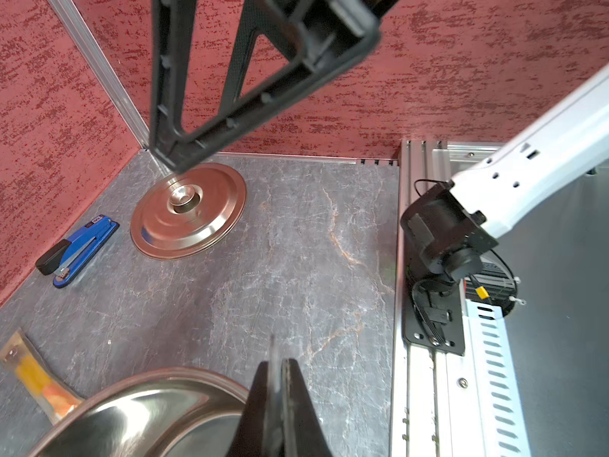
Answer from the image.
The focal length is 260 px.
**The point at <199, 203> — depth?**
53.1 cm

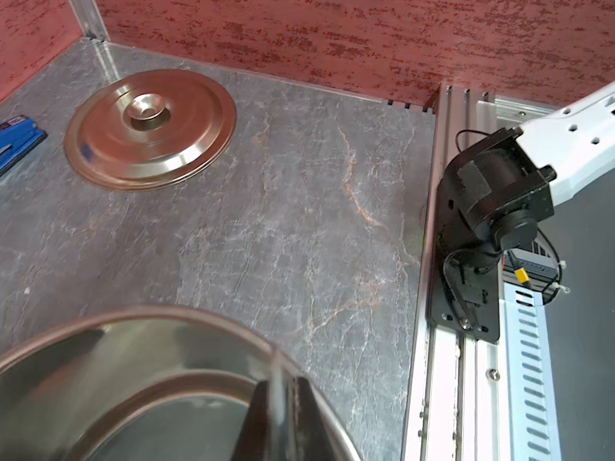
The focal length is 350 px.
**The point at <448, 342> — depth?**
38.6 cm

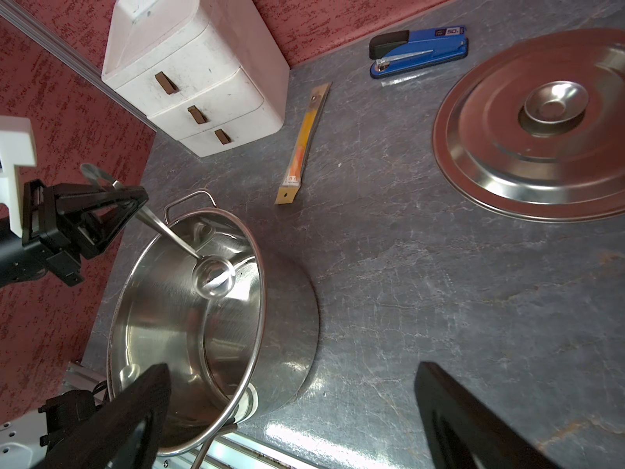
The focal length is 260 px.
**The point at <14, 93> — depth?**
55.6 cm

